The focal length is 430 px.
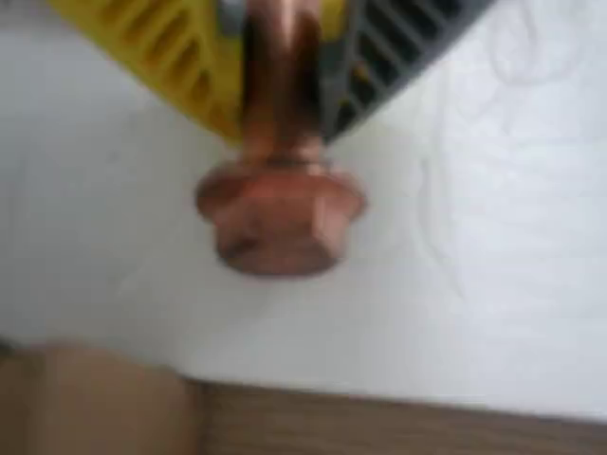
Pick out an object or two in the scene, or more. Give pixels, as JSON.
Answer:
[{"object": "copper bolt", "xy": [280, 212]}]

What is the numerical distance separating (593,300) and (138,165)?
0.129 m

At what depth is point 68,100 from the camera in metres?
0.121

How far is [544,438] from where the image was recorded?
120mm

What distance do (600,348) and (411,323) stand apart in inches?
2.05

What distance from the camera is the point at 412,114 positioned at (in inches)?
4.56

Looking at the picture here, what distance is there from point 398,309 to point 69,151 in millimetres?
101

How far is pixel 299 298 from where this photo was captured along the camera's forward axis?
0.388 feet

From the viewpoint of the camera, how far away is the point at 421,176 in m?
0.116

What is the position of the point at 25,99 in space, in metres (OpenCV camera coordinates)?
(-0.075, -0.034, 0.121)

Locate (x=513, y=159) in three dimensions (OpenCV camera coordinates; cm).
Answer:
(5.9, -1.7, 11.7)

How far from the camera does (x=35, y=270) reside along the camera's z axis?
12.0 centimetres

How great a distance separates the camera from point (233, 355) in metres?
0.120

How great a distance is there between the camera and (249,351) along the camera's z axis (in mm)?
120

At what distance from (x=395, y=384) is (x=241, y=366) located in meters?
0.044
